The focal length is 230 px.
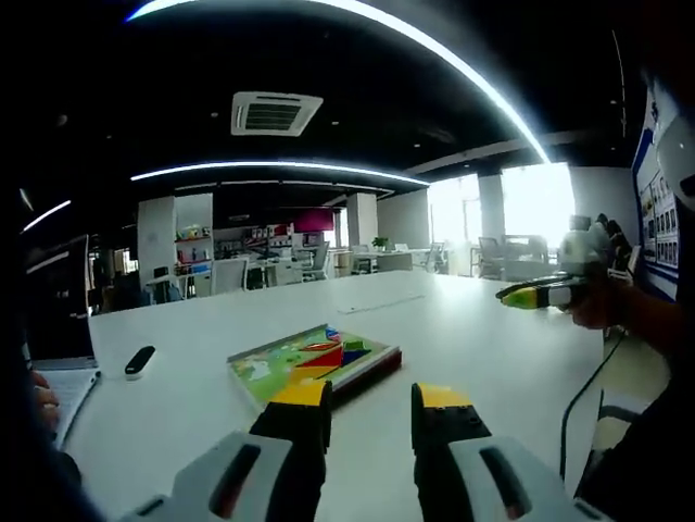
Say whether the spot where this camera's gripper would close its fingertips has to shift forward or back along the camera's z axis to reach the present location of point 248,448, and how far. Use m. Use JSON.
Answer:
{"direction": "back", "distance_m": 0.076}

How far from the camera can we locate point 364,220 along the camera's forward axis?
565.0 cm

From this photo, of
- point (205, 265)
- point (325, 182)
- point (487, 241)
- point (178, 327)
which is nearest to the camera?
point (178, 327)

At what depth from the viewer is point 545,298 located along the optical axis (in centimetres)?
24.5

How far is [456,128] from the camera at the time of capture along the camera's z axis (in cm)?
268.3

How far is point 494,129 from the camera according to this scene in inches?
99.68

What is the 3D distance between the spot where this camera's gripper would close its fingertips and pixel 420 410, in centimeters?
4.6

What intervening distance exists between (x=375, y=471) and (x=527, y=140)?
169.68 inches

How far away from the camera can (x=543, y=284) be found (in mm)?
279

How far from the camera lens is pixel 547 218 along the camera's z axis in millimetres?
3101

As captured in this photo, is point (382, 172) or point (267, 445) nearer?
point (267, 445)

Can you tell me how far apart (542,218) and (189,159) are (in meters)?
6.152

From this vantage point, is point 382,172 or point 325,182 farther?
point 325,182

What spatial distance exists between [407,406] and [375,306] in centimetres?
44.4

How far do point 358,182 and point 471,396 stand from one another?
17.925ft

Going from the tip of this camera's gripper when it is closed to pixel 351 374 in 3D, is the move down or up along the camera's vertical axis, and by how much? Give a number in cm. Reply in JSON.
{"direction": "down", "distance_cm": 6.7}

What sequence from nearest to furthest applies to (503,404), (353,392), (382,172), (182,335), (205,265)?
1. (503,404)
2. (353,392)
3. (182,335)
4. (205,265)
5. (382,172)

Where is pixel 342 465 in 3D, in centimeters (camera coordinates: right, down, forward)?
(-2.0, 16.2, 15.0)

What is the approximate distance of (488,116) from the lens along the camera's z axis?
221.3 cm

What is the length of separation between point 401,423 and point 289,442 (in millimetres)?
189

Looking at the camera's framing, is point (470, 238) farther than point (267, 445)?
Yes

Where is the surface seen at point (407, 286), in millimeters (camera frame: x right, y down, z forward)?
(175, 27, 932)

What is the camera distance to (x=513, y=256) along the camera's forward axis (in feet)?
6.055

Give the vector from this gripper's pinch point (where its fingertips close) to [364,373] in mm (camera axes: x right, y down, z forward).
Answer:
(1, 68, 151)

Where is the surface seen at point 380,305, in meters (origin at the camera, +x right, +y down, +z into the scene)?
(0.045, 0.075, 0.678)

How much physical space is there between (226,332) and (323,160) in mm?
4029

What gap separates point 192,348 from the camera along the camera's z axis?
36.4 cm
